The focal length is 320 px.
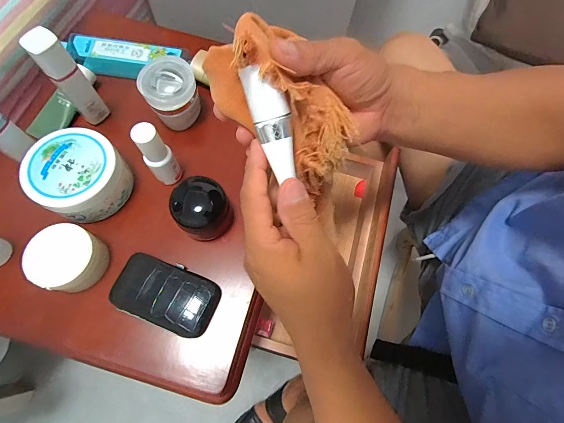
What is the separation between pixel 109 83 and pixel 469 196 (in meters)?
0.562

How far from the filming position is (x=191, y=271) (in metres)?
0.360

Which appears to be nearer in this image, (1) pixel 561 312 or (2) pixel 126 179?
(1) pixel 561 312

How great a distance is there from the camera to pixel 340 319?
0.224m

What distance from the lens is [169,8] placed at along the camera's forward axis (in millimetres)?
688

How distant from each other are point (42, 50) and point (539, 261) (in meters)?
0.520

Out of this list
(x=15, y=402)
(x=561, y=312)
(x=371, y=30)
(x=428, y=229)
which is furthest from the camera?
(x=371, y=30)

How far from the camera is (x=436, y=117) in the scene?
0.279 m

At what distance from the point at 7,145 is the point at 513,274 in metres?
0.544

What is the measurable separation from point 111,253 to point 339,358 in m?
0.280

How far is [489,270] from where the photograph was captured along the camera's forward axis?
32.6 centimetres

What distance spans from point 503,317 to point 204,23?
78.0cm

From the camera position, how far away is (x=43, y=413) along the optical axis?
2.336 feet

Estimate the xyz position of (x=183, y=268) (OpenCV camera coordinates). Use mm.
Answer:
(-111, 64, 359)

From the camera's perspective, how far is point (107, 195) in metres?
0.353

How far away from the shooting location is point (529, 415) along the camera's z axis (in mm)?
237

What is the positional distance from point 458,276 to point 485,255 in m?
0.035

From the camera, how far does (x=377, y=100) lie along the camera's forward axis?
0.859ft

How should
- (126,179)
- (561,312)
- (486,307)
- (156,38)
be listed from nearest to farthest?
1. (561,312)
2. (486,307)
3. (126,179)
4. (156,38)

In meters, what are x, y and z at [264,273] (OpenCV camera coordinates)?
(-0.012, 0.044, 0.225)

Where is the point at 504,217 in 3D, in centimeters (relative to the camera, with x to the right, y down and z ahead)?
(25.0, 0.7, 36.0)

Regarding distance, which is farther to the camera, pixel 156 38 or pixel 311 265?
pixel 156 38

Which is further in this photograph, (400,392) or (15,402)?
(15,402)
